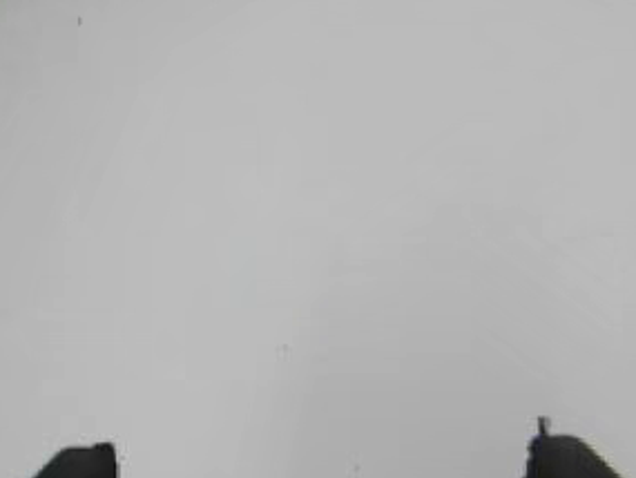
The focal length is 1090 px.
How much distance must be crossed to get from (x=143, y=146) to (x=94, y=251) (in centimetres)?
3.1

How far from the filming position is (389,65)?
29.6cm

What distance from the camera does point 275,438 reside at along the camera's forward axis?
0.26m

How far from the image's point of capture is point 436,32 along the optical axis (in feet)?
0.98

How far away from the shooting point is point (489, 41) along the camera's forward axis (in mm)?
297

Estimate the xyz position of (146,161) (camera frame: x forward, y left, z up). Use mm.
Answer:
(289, 45, 20)

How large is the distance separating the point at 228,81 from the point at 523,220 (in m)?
0.09

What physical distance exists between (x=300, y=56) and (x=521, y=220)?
75mm

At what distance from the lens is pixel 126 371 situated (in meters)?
0.27

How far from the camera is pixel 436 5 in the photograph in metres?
0.30

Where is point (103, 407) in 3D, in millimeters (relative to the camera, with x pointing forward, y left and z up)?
(265, 52, -41)

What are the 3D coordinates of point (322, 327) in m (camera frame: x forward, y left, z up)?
(0.269, -0.001, -0.022)

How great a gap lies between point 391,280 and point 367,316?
0.01 meters

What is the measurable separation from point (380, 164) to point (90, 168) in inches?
2.99

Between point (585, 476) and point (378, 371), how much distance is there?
0.16 m

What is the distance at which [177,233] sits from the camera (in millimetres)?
281

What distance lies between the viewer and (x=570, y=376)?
261 mm

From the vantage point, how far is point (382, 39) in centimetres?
29.9
